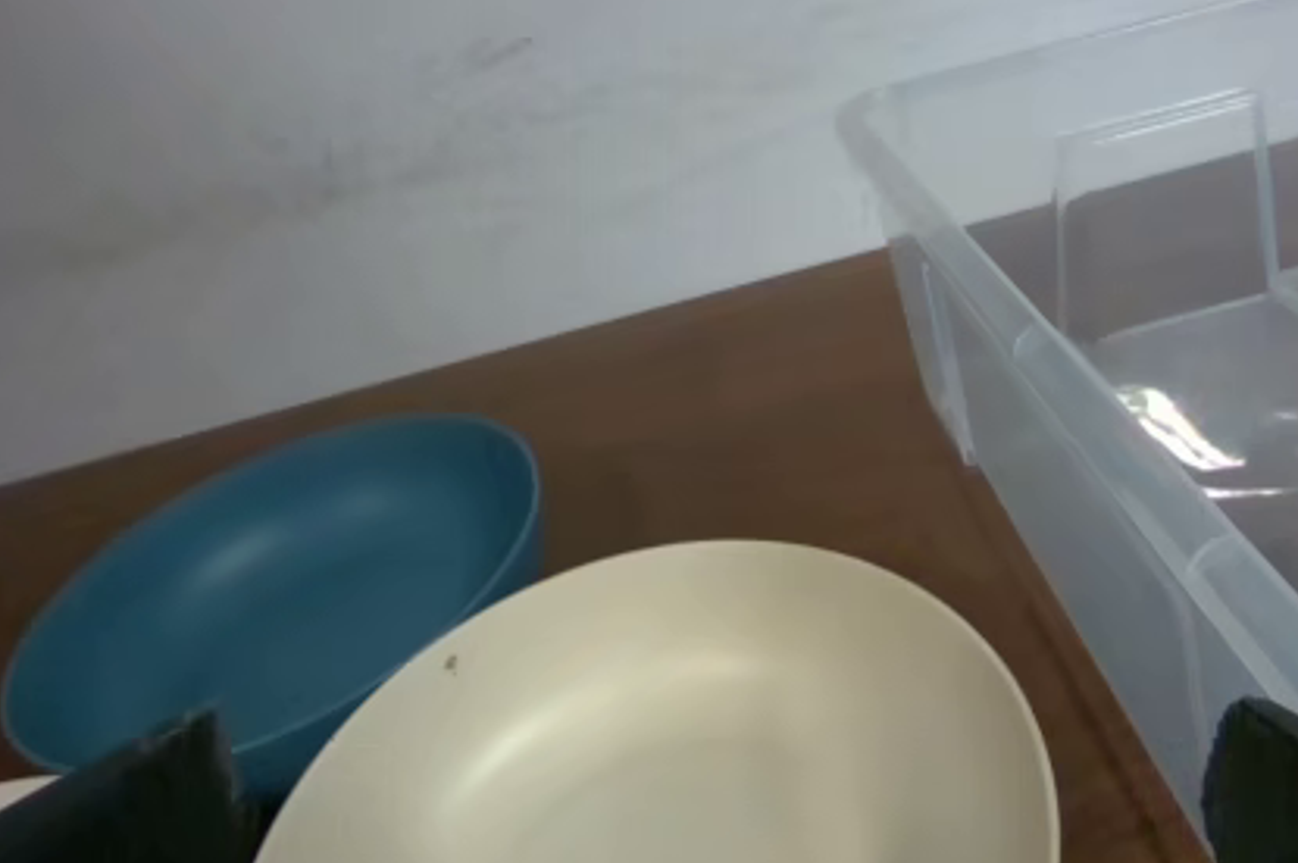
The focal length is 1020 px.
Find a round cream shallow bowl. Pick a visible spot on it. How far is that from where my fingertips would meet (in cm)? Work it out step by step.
Where the fingertips would meet: at (726, 762), depth ≈ 9.5 cm
Round cream shallow bowl: at (702, 764), depth ≈ 31.3 cm
Forward = object depth − fingertip depth = 31.3 − 9.5 = 21.8 cm
Right of the fingertips ≈ -1.0 cm
Down from the fingertips ≈ 7.8 cm
Straight-line distance = √(forward² + right² + down²) = √(21.8² + (-1.0)² + 7.8²) = 23.2 cm
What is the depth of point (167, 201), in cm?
55.3
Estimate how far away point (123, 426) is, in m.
0.61
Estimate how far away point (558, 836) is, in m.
0.30
